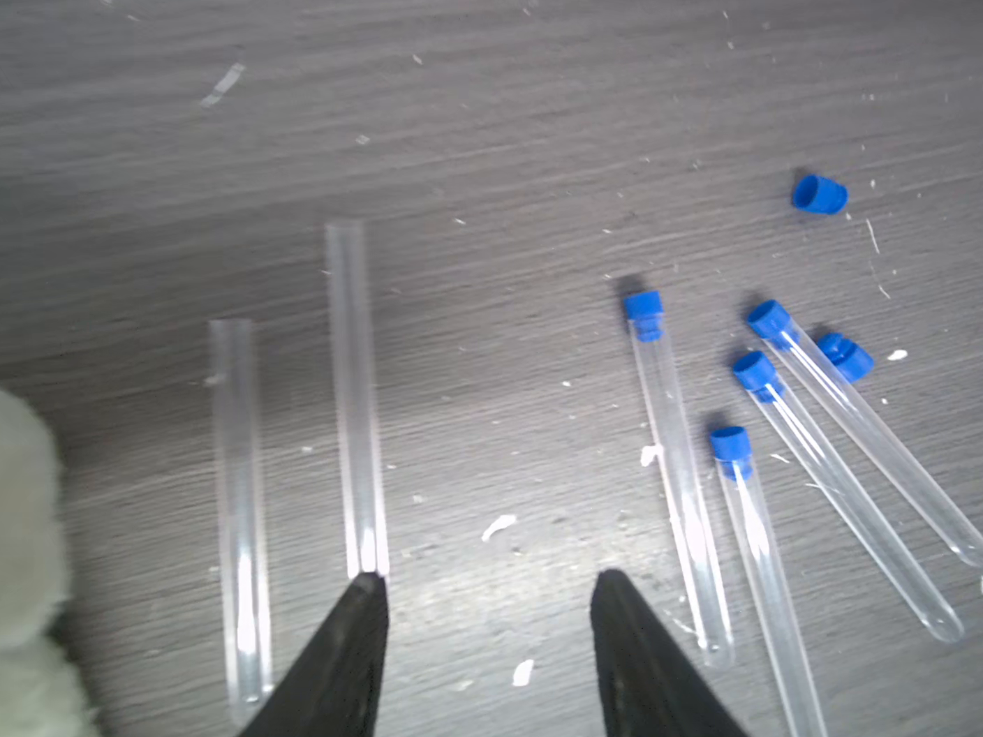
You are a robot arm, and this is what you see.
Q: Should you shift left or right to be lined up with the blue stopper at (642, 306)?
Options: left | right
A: right
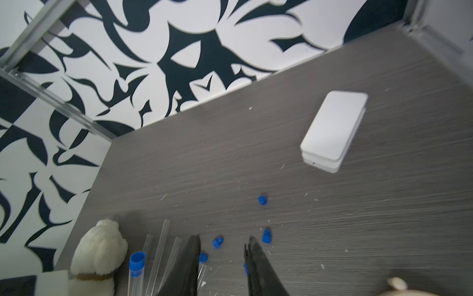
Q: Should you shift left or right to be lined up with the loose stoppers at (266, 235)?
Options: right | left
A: right
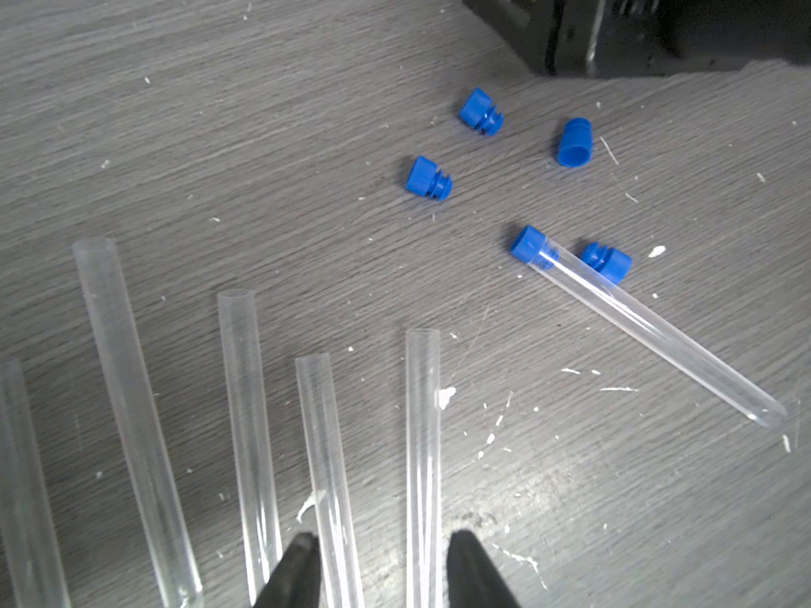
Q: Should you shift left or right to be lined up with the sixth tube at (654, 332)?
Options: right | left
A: right
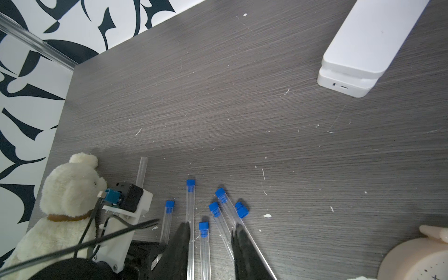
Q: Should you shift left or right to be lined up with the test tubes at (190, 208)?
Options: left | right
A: left
